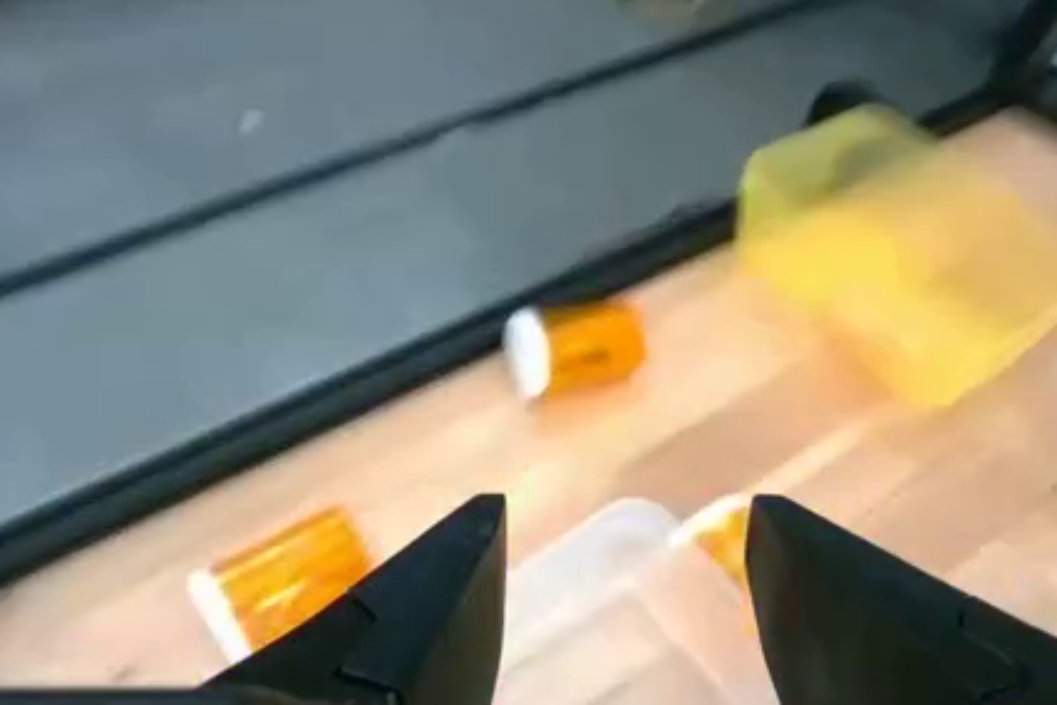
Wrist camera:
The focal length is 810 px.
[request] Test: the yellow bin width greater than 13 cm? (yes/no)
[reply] yes
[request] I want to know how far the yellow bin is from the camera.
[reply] 54.6 cm
